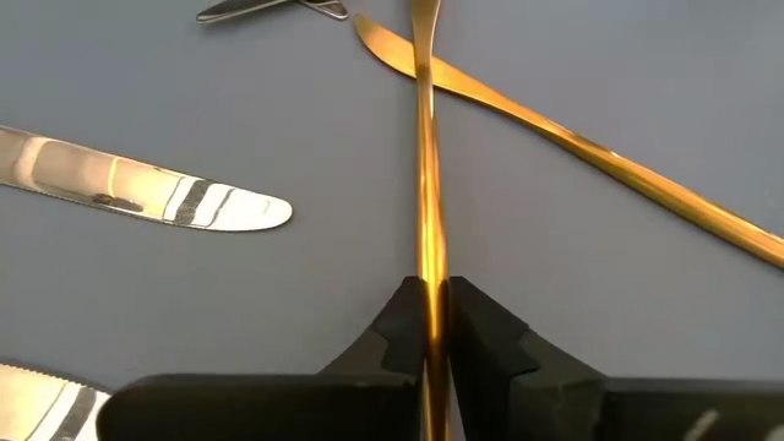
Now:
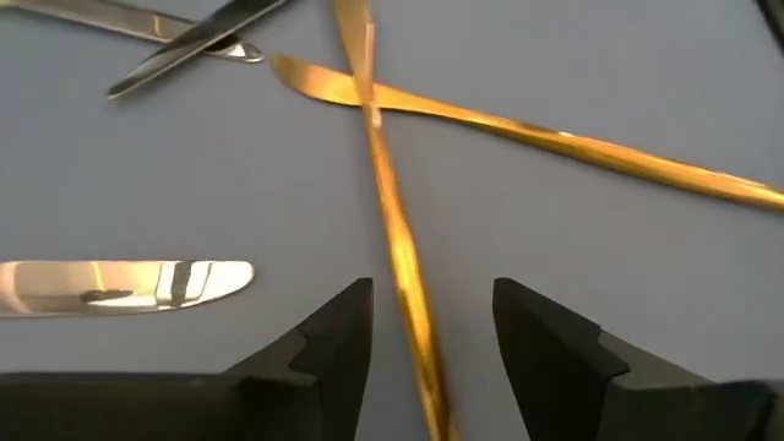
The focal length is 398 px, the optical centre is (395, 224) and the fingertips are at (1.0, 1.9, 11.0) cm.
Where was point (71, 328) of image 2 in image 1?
[75, 218]
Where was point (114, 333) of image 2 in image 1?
[116, 239]
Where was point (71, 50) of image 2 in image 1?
out of view
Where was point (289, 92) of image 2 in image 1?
[360, 50]
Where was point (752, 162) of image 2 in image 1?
out of view
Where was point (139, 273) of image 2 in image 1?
[154, 184]
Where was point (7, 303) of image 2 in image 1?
[18, 176]
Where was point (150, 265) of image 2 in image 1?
[169, 176]
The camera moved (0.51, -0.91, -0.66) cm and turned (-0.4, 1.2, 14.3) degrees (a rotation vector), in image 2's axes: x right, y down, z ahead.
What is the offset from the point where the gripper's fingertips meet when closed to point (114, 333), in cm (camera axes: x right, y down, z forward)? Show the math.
In image 1: (116, 239)
Lens distortion: small
Corrected for the turn = (116, 239) rotated by (0.4, -1.2, -14.3) degrees = (116, 307)
Shift in y = 307 − 333 = -26 px
Pixels from centre = 307 − 224 = 83 px
Depth = (focal length × move down − pixels from centre × move ahead) ÷ shift = (398 × (-0.91) − 83 × (-0.66)) ÷ (-26) = (-362.18 − (-54.78)) ÷ (-26) = -307.4 ÷ (-26) = 11.8 cm
Right of the camera ≈ -8.5 cm
Down from the camera ≈ 3.3 cm
From the fingertips = (right, down, depth) − fingertips = (-8.5, 3.3, 11.8) − (1.0, 1.9, 11.0) = (-9.5, 1.4, 0.8) cm
Between the fingers? no
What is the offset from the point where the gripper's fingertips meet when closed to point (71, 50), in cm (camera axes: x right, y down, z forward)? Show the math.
In image 1: out of view, so can't triangulate
Depth ≈ 15.7 cm
Right of the camera ≈ -13.0 cm
Down from the camera ≈ -7.0 cm
From the fingertips = (right, down, depth) − fingertips = (-13.0, -7.0, 15.7) − (1.0, 1.9, 11.0) = (-14.0, -8.9, 4.7) cm
Between the fingers? no
